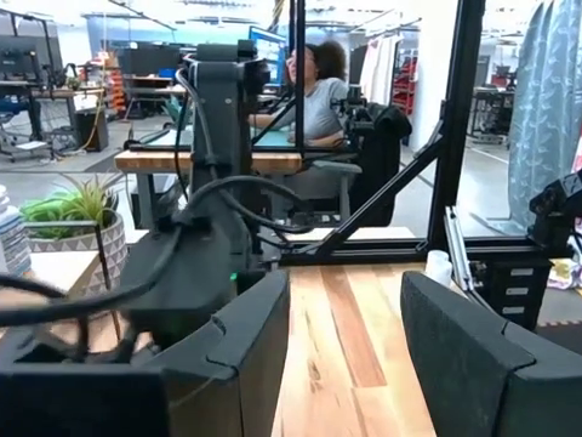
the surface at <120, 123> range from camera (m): 5.03
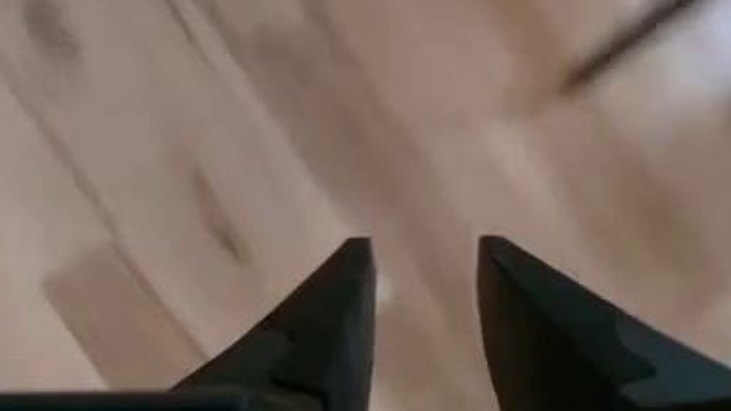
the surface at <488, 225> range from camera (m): 0.32
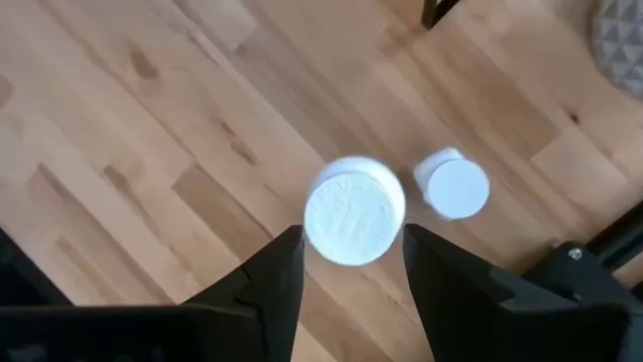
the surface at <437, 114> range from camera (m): 0.28
